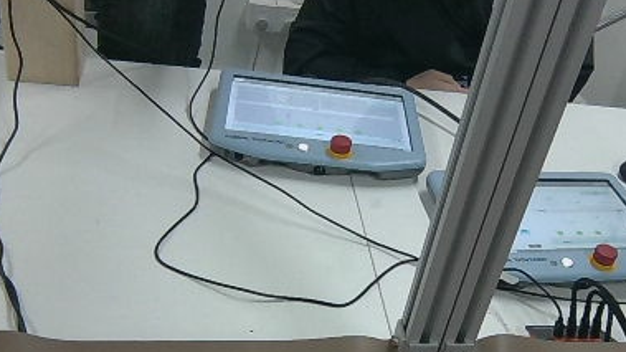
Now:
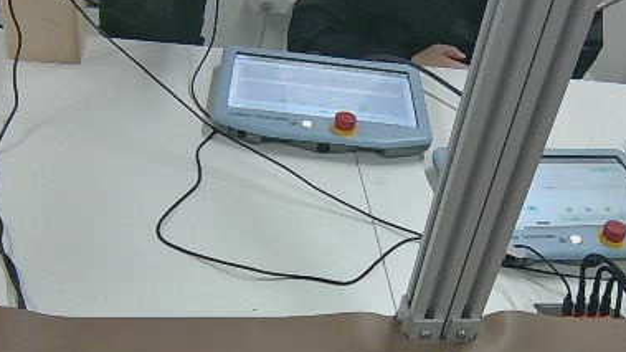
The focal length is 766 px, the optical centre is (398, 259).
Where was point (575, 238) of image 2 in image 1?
[566, 261]
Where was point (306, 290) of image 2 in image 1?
[302, 312]
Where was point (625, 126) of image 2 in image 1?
[615, 149]
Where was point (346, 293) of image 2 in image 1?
[341, 316]
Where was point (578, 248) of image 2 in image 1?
[570, 271]
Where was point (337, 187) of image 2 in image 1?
[333, 210]
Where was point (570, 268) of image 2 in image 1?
[562, 291]
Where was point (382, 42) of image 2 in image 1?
[376, 64]
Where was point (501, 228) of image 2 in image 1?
[497, 251]
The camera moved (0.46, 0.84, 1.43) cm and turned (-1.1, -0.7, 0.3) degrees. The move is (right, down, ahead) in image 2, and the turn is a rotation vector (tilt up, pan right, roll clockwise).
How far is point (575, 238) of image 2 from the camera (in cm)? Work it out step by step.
Same point in image 1: (566, 261)
Lens distortion: small
Corrected for the turn = (566, 261) rotated by (1.1, 0.7, -0.3) degrees = (576, 245)
Disparity in y = 245 − 238 = 7 px, too small to triangulate
Depth ≈ 93.3 cm
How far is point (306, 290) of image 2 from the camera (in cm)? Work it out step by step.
Same point in image 1: (302, 312)
Lens distortion: small
Corrected for the turn = (302, 312) rotated by (1.1, 0.7, -0.3) degrees = (312, 298)
Disparity in y = 298 − 290 = 8 px, too small to triangulate
Depth ≈ 82.7 cm
